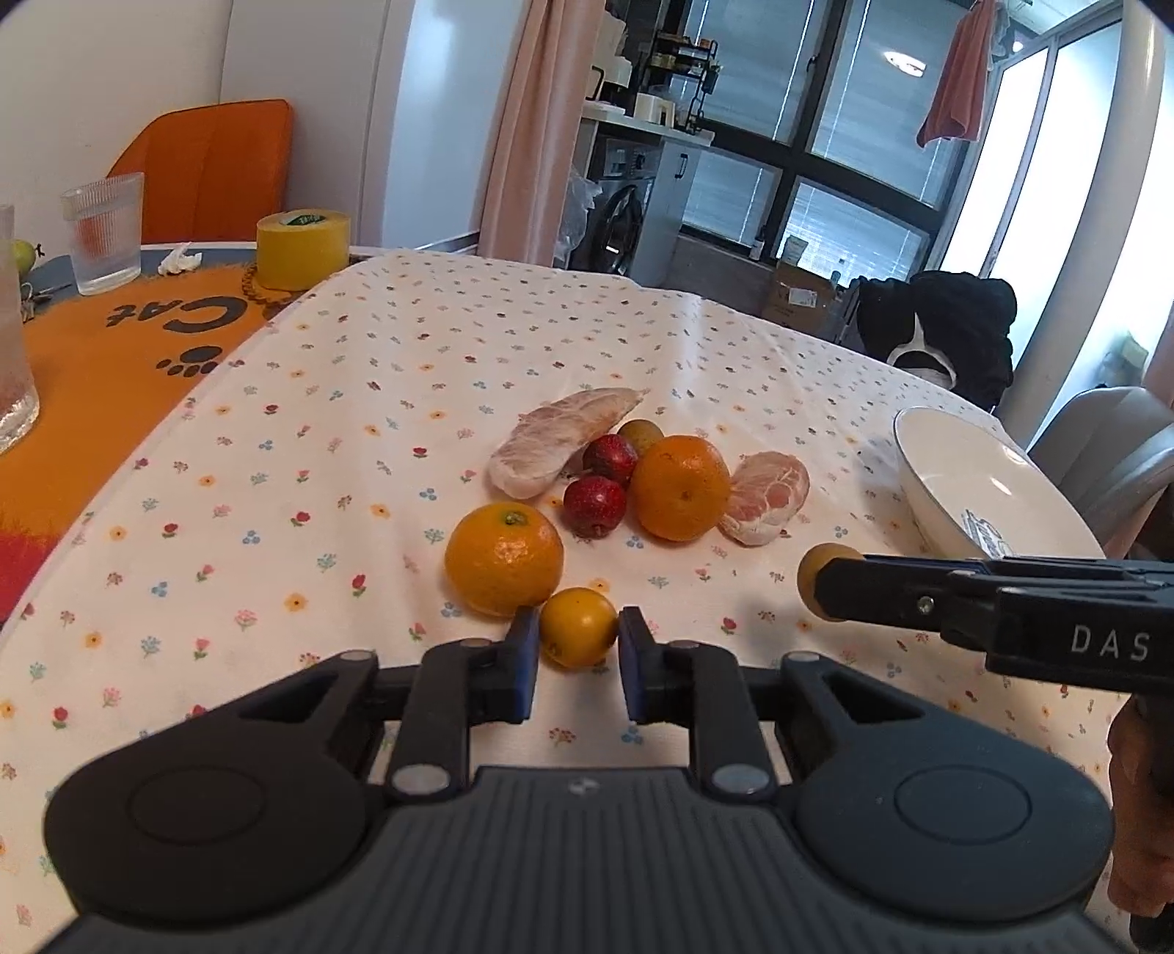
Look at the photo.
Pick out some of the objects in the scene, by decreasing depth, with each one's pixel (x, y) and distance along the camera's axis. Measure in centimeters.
cardboard box: [799, 299]; 224.0 cm
black washing machine: [626, 169]; 159.1 cm
orange chair: [211, 172]; 69.3 cm
yellow tape roll: [296, 250]; 34.6 cm
white bowl: [971, 494]; 32.1 cm
peeled citrus segment: [769, 489]; 24.5 cm
peeled citrus segment: [546, 437]; 23.1 cm
dark red fruit: [612, 456]; 23.1 cm
dark red fruit: [593, 506]; 21.4 cm
peeled citrus segment: [820, 555]; 16.9 cm

